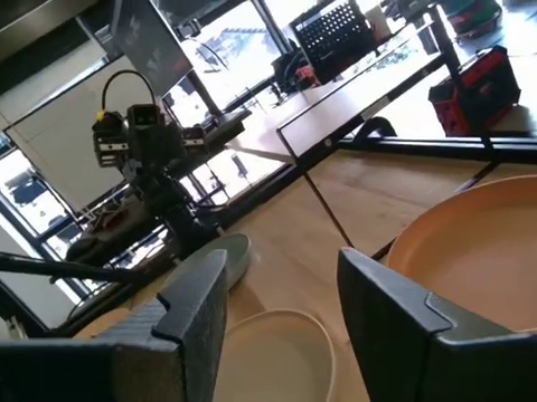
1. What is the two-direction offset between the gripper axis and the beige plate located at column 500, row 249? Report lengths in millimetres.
Move 210 mm right and 95 mm down.
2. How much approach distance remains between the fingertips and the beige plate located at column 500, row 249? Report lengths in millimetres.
Roughly 186 mm.
